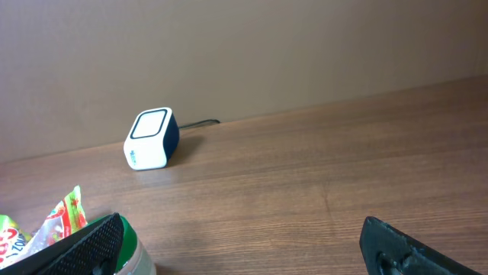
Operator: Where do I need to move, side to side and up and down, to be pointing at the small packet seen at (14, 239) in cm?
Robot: Left by 30.5 centimeters, then down by 18.9 centimeters
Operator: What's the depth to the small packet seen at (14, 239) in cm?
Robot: 32.7 centimeters
